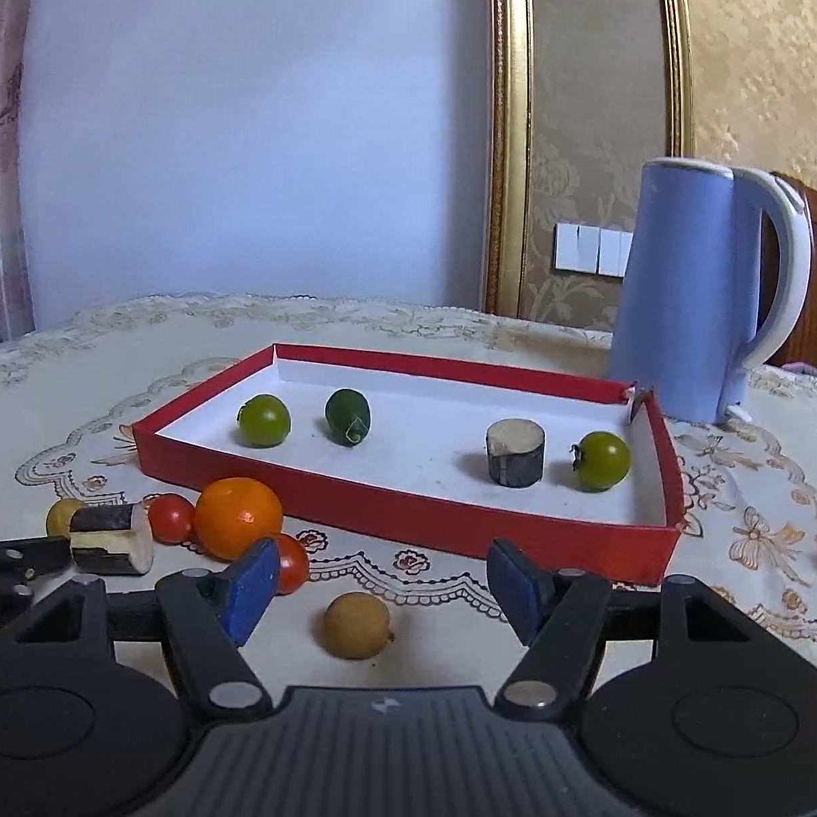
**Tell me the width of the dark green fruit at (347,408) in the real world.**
approximately 3.1 cm

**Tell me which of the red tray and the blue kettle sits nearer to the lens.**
the red tray

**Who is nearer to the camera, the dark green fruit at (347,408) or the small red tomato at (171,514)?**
the small red tomato

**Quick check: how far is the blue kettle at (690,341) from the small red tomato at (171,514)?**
approximately 41.1 cm

